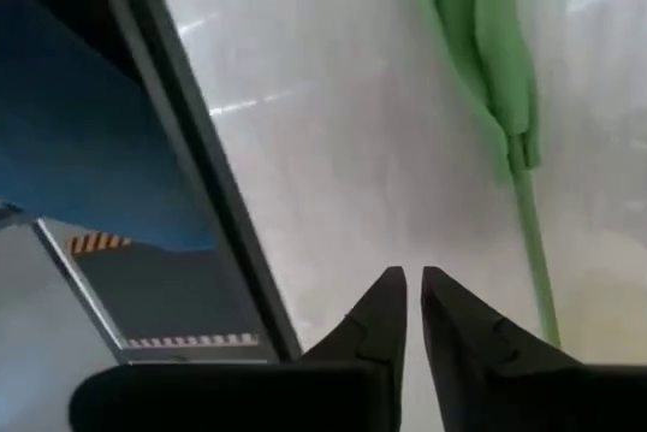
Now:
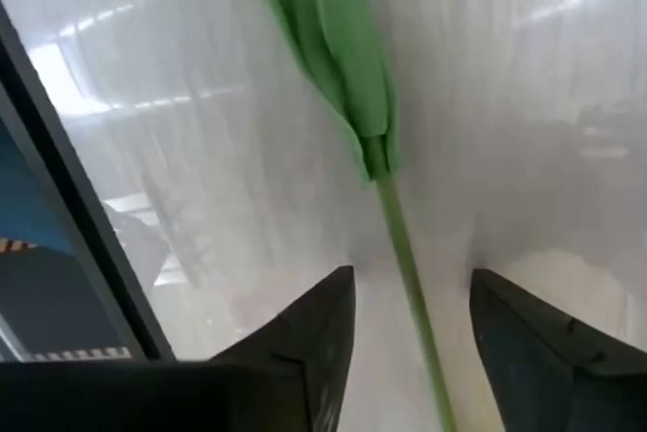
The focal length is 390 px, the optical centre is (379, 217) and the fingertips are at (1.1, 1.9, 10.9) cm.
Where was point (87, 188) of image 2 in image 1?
[228, 179]
